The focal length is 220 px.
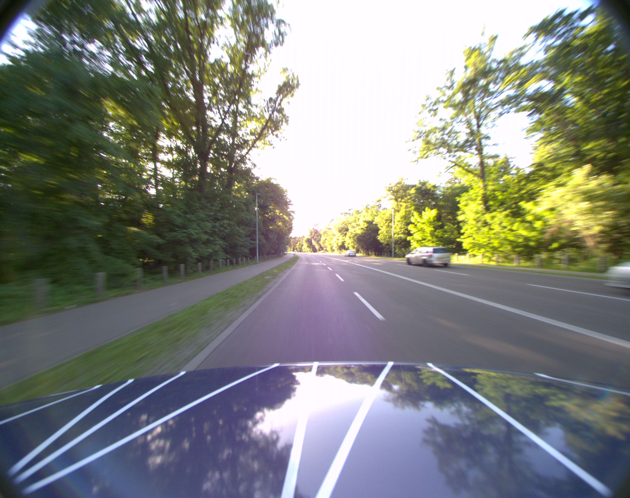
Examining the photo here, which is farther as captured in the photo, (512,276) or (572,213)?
(572,213)

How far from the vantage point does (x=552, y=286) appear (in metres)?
8.17

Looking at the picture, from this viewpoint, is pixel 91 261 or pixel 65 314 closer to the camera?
pixel 65 314

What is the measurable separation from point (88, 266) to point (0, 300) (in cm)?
320

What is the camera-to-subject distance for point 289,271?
17.5 meters

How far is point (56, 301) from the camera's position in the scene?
268 inches

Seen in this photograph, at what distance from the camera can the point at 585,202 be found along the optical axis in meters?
12.9

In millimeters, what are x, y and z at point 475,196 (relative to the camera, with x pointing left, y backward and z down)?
(-17038, -23675, -5845)

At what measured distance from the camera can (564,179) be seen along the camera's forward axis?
17.0 meters

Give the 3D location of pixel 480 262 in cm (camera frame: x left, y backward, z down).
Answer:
(-1488, -2005, 103)

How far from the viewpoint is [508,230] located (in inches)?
758

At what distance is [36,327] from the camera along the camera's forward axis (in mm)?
5111

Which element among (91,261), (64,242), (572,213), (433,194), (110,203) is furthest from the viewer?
(433,194)

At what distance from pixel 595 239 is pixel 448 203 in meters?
24.1

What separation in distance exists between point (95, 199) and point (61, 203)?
109 centimetres

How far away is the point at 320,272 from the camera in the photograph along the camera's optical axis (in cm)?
1645

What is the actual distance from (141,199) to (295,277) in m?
9.07

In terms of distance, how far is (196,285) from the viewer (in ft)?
36.1

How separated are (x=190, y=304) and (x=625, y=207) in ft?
72.4

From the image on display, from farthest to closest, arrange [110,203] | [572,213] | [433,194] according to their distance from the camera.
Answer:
1. [433,194]
2. [572,213]
3. [110,203]

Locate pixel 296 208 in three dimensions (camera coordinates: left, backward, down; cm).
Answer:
(457, -5151, -985)

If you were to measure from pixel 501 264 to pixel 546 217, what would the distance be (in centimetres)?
488

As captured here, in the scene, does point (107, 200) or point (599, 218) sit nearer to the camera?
point (107, 200)
